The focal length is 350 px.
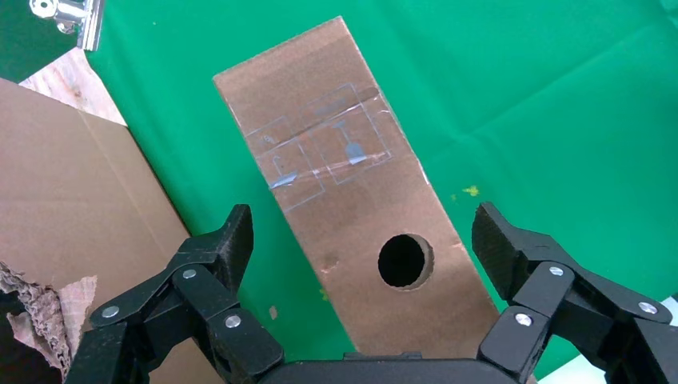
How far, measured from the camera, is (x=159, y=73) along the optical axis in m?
0.354

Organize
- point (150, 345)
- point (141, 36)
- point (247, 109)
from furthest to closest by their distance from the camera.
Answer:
point (141, 36), point (247, 109), point (150, 345)

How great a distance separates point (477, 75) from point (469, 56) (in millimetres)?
22

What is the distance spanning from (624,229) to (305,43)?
1.394ft

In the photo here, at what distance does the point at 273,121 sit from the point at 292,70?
23 millimetres

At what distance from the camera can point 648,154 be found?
0.386m

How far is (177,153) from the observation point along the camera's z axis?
36.3 centimetres

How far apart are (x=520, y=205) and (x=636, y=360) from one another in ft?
1.056

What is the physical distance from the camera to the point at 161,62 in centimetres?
35.3

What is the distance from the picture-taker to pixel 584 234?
1.268ft

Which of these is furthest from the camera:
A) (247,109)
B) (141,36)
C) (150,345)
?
(141,36)

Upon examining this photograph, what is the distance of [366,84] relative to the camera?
0.150 meters

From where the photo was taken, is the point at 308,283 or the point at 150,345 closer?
the point at 150,345

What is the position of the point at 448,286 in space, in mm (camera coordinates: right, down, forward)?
(48, 40, 153)

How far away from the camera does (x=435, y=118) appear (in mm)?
370

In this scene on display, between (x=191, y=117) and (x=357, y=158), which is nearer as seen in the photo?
(x=357, y=158)

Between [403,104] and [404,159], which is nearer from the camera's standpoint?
[404,159]

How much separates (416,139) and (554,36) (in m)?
0.189

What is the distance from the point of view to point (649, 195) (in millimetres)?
389

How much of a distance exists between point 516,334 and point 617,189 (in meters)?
0.409

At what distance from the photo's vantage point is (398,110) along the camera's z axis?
0.369m

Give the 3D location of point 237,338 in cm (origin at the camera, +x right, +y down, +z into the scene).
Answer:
(-2.4, 3.4, 8.3)

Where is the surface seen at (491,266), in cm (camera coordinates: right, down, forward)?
(6.1, 2.8, 14.0)
